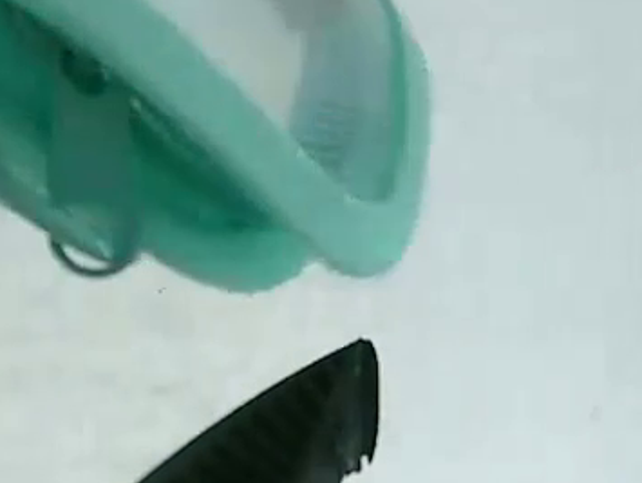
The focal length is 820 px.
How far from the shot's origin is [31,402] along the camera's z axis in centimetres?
30.5

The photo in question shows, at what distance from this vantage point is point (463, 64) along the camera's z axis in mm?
344

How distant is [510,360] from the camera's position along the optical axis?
0.42 m

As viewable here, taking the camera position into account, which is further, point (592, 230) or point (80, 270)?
point (592, 230)

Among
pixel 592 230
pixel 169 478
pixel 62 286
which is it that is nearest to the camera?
pixel 169 478

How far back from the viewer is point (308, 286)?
0.34 metres

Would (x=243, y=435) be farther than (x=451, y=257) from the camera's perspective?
No

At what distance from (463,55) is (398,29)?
3.8 centimetres

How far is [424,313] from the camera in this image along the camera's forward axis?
37.9 centimetres

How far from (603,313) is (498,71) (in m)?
0.16

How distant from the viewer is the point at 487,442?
0.43 metres

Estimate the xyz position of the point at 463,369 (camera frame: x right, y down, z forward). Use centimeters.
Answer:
(7.1, 6.4, 40.4)

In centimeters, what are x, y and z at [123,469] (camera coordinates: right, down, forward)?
(-7.7, 8.9, 33.4)

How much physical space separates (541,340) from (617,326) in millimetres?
57

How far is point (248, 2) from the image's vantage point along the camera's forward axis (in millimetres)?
294

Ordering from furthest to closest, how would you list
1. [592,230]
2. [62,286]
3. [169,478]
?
1. [592,230]
2. [62,286]
3. [169,478]

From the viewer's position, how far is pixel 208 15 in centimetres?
28.9

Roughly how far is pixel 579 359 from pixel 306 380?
1.176 ft

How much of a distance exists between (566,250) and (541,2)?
0.420 feet

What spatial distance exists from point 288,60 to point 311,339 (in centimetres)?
12.0

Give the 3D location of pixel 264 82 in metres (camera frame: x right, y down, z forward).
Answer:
(-0.021, -0.059, 0.307)

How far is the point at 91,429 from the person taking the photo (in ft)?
1.05
